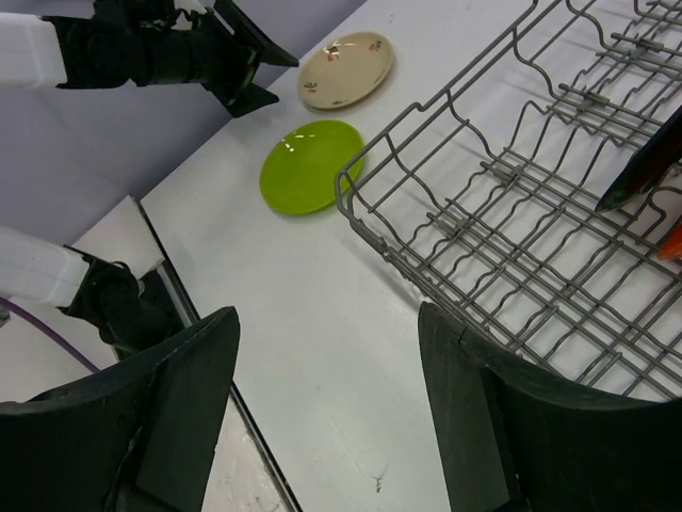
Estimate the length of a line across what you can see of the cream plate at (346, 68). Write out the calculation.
Actual span ≈ 15.3 cm
Edge pixels: (302, 100), (389, 42)
Span in pixels = √((389 − 302)² + (100 − 42)²) = 105 px
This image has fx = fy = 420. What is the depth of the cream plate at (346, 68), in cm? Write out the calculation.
Depth = focal length × actual span / span in pixels = 420 × 15.3 / 105 = 61.2 cm
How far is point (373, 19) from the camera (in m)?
0.670
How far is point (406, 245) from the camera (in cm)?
44.8
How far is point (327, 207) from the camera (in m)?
0.527
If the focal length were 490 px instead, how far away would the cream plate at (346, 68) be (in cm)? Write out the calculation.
Depth = focal length × actual span / span in pixels = 490 × 15.3 / 105 = 71.4 cm
